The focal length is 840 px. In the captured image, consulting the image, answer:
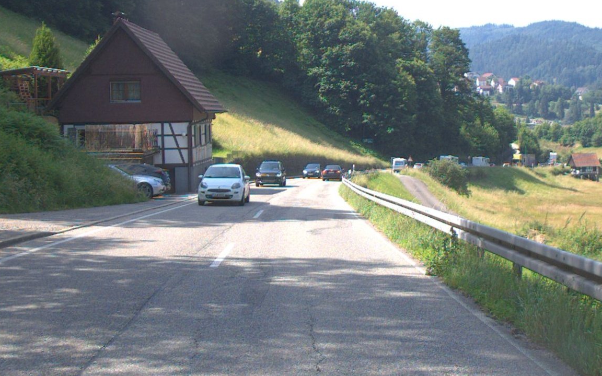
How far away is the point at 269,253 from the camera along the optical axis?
1508cm

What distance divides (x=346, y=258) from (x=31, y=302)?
6039mm

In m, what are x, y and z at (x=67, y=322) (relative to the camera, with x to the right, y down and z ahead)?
(-2.28, 1.25, 8.37)

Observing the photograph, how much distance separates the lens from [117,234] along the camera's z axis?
18.4 metres

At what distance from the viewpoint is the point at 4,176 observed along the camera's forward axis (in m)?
24.7

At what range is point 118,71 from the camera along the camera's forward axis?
43.0 metres

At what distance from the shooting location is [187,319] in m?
8.60

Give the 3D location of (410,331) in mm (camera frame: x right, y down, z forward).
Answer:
(1053, 1316, 8097)

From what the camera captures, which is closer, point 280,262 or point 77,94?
point 280,262

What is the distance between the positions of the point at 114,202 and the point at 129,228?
10.5 m

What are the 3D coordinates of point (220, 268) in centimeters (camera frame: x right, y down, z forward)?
(-121, 115, 1271)

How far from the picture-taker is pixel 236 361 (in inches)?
269

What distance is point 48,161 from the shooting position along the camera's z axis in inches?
1085

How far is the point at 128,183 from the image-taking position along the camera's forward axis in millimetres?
33449

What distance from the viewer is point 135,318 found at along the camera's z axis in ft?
28.2

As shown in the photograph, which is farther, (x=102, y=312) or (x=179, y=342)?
(x=102, y=312)

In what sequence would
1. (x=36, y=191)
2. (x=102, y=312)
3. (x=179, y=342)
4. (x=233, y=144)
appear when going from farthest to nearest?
(x=233, y=144), (x=36, y=191), (x=102, y=312), (x=179, y=342)

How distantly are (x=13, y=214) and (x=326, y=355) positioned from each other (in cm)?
1868

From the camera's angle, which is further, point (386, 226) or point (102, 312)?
point (386, 226)

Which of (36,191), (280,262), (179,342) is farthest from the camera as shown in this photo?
(36,191)

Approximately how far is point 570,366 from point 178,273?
671 centimetres

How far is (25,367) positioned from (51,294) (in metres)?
3.75

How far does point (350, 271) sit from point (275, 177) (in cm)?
4447
